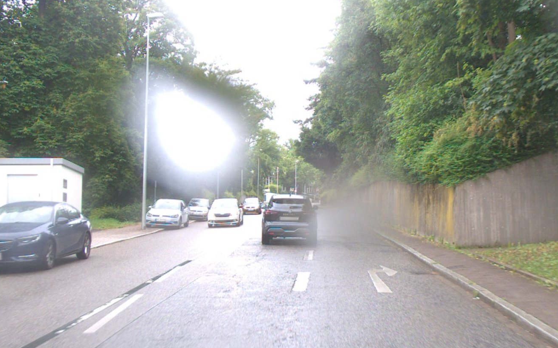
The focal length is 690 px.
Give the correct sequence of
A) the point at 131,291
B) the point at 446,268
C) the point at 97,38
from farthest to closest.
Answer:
the point at 97,38 > the point at 446,268 > the point at 131,291

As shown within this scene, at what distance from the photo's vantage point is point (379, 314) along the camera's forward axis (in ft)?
29.6

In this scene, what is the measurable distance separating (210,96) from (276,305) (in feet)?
216

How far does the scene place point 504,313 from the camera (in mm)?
9229

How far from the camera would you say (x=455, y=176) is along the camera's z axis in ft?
64.7

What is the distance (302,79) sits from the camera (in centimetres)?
7800

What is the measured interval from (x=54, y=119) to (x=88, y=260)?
69.5 ft

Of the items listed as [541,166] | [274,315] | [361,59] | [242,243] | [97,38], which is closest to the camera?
[274,315]

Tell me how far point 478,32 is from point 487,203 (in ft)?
16.5

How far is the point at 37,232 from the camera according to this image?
49.9 feet

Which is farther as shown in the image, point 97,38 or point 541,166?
point 97,38

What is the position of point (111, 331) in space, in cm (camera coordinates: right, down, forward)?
(-191, 172, 798)

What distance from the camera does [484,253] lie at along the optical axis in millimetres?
16073

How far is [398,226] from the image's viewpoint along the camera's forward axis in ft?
108

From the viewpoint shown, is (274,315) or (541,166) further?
(541,166)

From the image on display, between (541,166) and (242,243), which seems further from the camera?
(242,243)

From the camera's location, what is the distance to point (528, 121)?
1694cm

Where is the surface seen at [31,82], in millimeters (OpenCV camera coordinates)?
(-12621, -4476, 36254)

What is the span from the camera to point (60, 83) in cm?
3772

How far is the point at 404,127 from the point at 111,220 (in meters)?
18.6

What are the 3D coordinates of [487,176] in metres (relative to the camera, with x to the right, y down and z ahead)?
(5.92, 0.07, 19.27)

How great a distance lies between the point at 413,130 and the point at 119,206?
29.5 m

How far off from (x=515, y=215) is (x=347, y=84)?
2004cm
